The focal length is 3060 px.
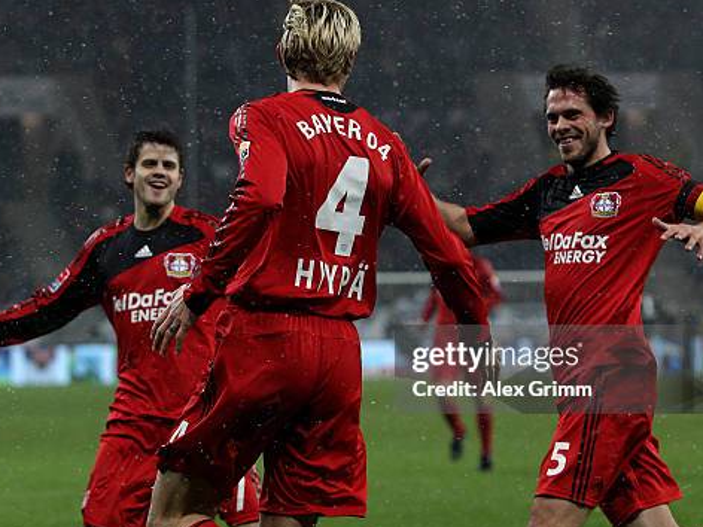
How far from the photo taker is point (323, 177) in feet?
25.1

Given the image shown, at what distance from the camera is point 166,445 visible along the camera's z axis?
7.92 metres

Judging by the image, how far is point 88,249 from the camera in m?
11.5

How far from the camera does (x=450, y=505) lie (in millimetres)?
19554

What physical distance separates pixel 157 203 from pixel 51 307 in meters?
0.56

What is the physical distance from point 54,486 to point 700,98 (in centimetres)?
3565

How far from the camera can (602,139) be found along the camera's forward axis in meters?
10.3

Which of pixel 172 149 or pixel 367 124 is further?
pixel 172 149

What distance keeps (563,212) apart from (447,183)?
4496 cm

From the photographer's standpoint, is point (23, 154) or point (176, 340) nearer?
point (176, 340)

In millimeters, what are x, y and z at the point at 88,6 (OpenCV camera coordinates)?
(-5032, -4918, 58573)

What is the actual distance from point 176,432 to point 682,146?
48919 mm

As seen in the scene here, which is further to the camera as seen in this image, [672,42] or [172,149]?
[672,42]

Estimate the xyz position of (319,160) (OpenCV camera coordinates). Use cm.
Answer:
(-8, -26, 762)

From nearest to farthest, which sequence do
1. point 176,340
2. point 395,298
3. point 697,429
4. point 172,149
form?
point 176,340, point 172,149, point 697,429, point 395,298

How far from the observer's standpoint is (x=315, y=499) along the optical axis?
7838 mm

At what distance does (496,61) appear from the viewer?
189 feet

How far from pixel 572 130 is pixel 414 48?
1847 inches

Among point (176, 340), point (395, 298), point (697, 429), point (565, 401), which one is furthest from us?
point (395, 298)

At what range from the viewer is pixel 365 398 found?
42.5m

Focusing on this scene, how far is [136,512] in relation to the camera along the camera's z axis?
35.5ft

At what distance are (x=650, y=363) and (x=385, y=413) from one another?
30198 mm

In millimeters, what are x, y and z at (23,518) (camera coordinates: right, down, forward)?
(-2017, 1569, 18786)
